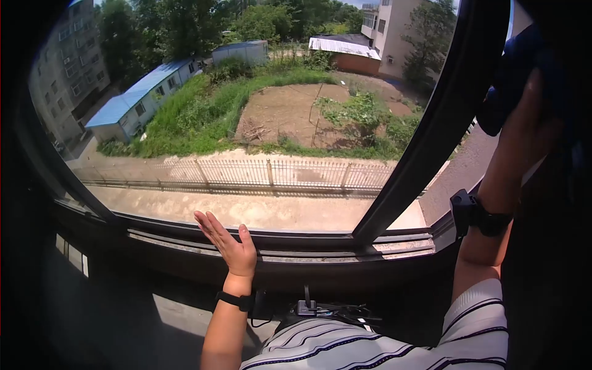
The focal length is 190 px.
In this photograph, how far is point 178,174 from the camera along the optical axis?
618.8 cm

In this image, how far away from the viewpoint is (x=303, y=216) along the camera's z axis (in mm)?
514

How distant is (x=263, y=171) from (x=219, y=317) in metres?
6.068

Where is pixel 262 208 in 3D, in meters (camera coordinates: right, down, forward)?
(-0.090, 0.054, 0.528)

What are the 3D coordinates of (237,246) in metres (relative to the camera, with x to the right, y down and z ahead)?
(-0.112, 0.112, 0.344)

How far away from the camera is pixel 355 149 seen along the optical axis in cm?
869.5

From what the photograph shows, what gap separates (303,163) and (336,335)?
244.21 inches

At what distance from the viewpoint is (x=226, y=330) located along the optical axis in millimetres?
291

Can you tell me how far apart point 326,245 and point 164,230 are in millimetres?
436

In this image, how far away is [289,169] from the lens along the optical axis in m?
6.316

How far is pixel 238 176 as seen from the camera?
6201 millimetres

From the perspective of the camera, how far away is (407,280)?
4.134 feet

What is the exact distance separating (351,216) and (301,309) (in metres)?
0.294

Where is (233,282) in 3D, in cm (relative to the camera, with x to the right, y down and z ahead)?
(-12.8, 19.6, 34.7)

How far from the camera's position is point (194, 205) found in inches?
20.62

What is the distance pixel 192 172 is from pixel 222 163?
132.6cm

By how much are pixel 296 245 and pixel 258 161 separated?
5.617 metres

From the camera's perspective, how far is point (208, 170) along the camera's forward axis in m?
5.988

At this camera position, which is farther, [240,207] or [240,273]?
[240,207]
